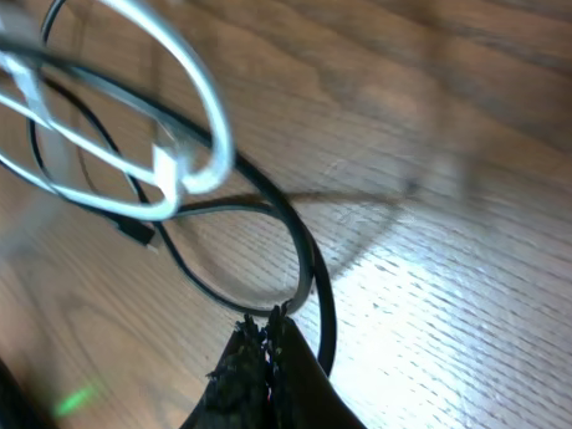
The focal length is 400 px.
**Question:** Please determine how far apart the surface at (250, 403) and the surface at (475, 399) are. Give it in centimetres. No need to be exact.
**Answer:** ~12 cm

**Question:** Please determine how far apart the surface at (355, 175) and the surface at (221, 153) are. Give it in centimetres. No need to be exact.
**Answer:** ~6 cm

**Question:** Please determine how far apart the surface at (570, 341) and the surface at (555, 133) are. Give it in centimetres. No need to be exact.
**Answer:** ~6 cm

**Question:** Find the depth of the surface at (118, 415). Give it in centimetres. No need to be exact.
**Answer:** ~30 cm

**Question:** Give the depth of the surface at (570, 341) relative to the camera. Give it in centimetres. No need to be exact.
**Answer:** ~13 cm

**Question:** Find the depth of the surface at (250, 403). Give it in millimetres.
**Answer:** ~61 mm

